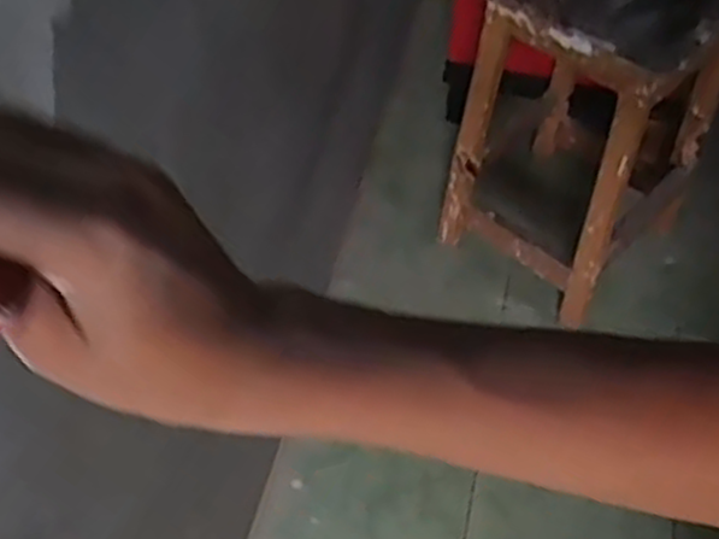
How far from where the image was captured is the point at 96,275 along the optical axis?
26.6 centimetres

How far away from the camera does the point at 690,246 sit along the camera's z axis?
1585 mm

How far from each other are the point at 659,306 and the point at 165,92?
0.954m

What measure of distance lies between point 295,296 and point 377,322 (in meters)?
0.034

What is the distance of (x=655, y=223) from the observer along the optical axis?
5.153ft

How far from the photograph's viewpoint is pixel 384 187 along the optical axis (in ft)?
6.197

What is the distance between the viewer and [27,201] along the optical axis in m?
0.261

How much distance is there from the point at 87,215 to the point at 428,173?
1673 mm

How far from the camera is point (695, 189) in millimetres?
1825

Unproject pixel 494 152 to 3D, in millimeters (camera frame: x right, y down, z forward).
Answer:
(261, -223, 1819)

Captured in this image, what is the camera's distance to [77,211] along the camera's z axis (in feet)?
0.864

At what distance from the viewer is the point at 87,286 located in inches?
10.49

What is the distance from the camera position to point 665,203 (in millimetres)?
1562

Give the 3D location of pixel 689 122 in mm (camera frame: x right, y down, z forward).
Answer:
(529, -232, 1517)

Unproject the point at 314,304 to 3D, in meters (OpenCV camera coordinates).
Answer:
(-0.017, 0.014, 0.345)

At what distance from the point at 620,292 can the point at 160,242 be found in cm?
138.9

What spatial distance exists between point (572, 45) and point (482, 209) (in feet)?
1.275
